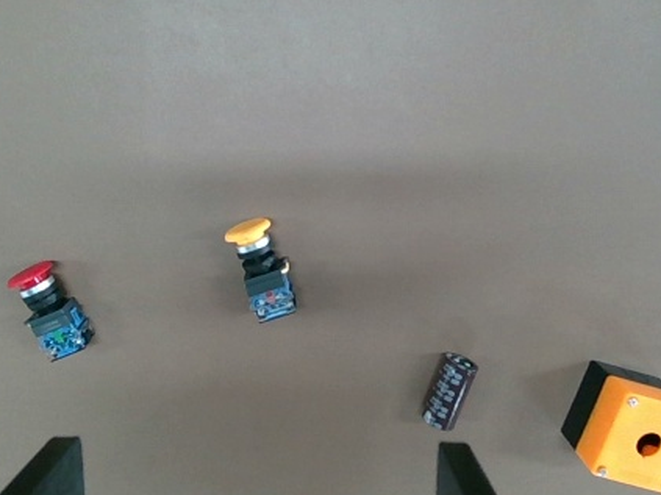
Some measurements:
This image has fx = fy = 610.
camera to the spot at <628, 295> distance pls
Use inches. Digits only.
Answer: 21.1
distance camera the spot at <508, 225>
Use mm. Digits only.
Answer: 514
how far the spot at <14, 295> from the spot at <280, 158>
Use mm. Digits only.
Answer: 259
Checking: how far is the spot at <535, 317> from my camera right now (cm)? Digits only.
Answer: 53.6
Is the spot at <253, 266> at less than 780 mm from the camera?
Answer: yes
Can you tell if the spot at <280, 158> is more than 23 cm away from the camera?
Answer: yes
